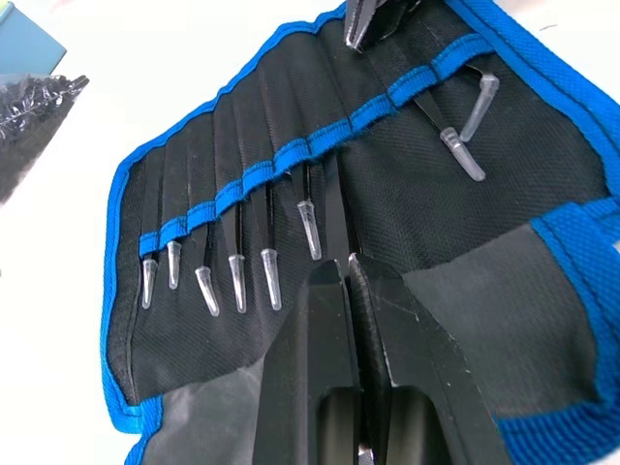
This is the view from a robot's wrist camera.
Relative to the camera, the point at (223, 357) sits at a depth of 13.5 cm.
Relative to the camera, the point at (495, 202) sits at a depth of 10.7 cm.
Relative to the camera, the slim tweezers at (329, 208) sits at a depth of 12.8 cm.
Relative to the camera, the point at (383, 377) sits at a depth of 6.1 cm.
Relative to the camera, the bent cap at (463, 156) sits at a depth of 11.6 cm.
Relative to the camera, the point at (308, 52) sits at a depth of 17.2 cm.
